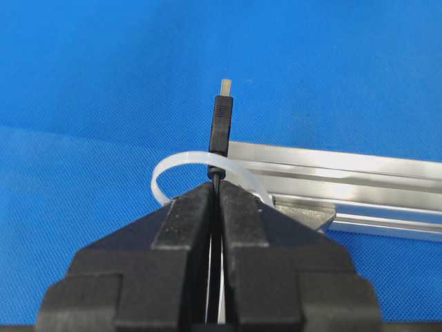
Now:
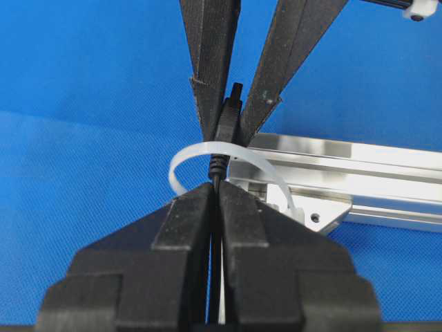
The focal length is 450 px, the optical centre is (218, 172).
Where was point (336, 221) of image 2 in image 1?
[321, 230]
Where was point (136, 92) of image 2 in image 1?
[124, 103]
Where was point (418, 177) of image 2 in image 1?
[400, 185]
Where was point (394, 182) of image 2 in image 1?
[376, 190]
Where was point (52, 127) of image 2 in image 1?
[40, 139]
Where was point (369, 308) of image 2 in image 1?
on the gripper
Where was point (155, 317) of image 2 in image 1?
on the gripper
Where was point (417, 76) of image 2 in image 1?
[402, 85]
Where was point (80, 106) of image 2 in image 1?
[68, 118]
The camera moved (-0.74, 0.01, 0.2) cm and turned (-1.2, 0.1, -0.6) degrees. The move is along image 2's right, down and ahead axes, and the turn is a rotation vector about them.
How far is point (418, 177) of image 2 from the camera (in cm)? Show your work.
Same point in image 1: (400, 185)
Lens distortion: small
Without the rotation = (400, 185) rotated by (1.2, -0.1, 0.6) degrees = (399, 177)
Disparity in x = 399 - 418 = -19 px
Pixels from centre = 399 - 218 = 181 px
Depth = (focal length · move right - pixels from centre · move ahead) / disparity = (450 · (-0.74) - 181 · 0.2) / (-19) = (-333 - 36.2) / (-19) = -369.2 / (-19) = 19.4 cm
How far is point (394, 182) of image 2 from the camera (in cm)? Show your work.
Same point in image 1: (376, 190)
Lens distortion: small
Without the rotation = (376, 190) rotated by (1.2, -0.1, 0.6) degrees = (375, 182)
Disparity in x = 375 - 394 = -19 px
Pixels from centre = 375 - 218 = 157 px
Depth = (focal length · move right - pixels from centre · move ahead) / disparity = (450 · (-0.74) - 157 · 0.2) / (-19) = (-333 - 31.4) / (-19) = -364.4 / (-19) = 19.2 cm
